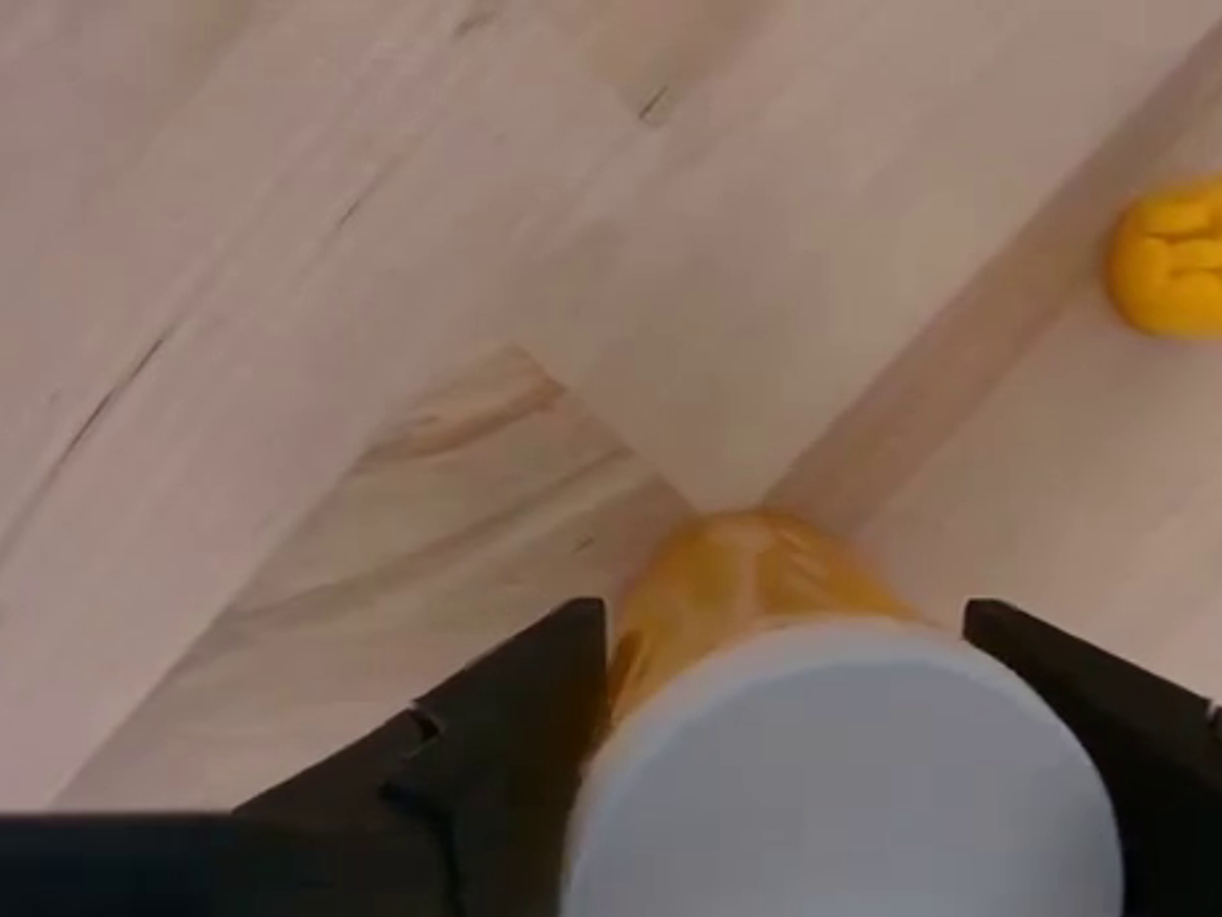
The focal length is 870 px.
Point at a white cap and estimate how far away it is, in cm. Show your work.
Pixel: (846, 801)
Edge pixels: (583, 788), (1101, 788)
Apparent size = 1101 - 583 = 518 px
Real size: about 4.0 cm
Depth = focal length * real size / apparent size = 870 * 4.0 / 518 = 6.7 cm
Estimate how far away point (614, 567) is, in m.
0.128
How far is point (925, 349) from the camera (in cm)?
12.7
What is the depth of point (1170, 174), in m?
0.127
